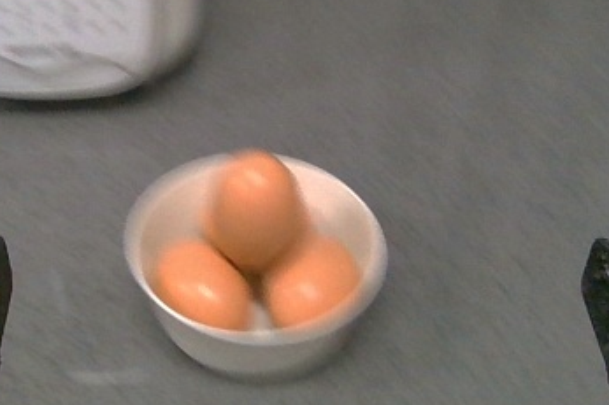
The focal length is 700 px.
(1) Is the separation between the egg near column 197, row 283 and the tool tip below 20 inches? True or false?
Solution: true
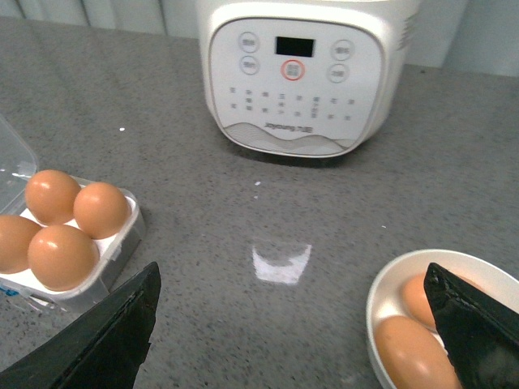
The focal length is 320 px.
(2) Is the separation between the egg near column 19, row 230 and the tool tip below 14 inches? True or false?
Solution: true
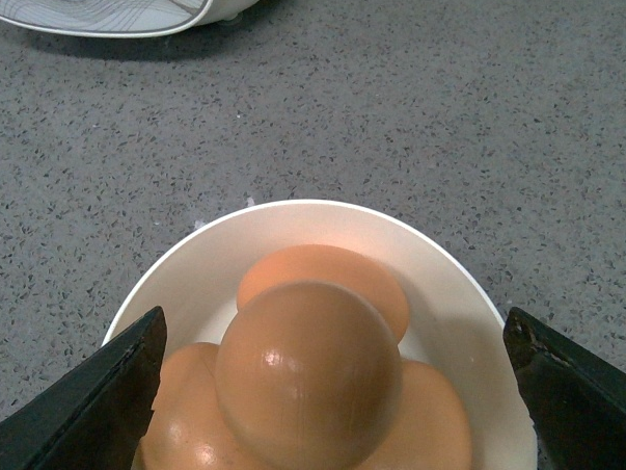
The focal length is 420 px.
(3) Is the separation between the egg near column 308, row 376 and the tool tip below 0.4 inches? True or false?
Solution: false
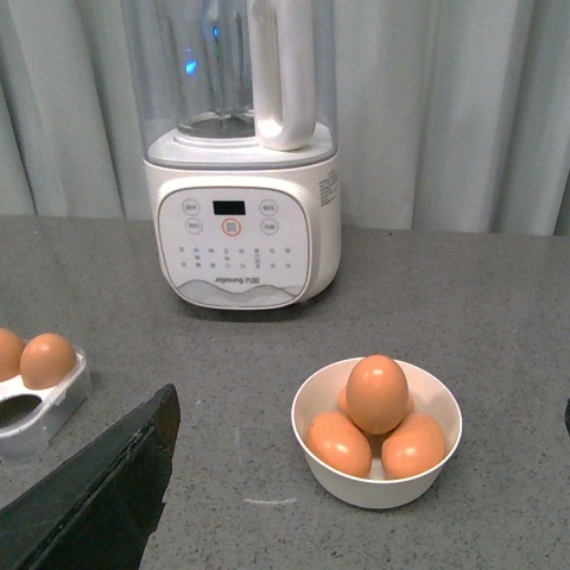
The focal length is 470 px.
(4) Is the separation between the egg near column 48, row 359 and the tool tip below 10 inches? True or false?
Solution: false
